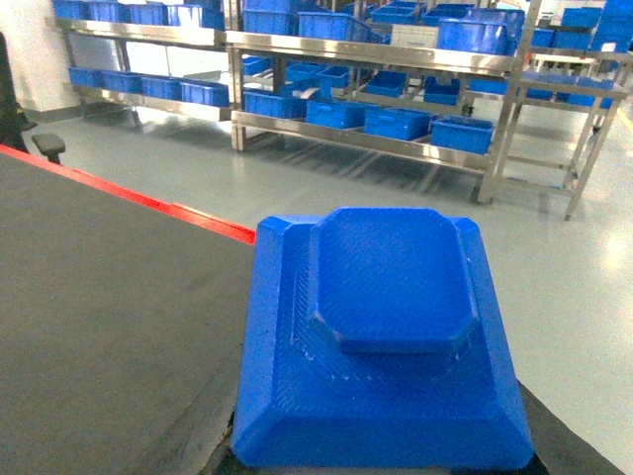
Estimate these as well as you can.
Comparing the black-topped table at pixel x=109, y=328 with the point at x=61, y=408, the nearer to the camera is the point at x=61, y=408.
Comparing the point at x=438, y=343 with the point at x=197, y=258, the nearer to the camera is the point at x=438, y=343.
Comparing the point at x=146, y=259 with the point at x=567, y=434, the nearer to the camera is the point at x=567, y=434.
Comparing the point at x=32, y=351 with the point at x=530, y=449, the nearer to the camera is the point at x=530, y=449.
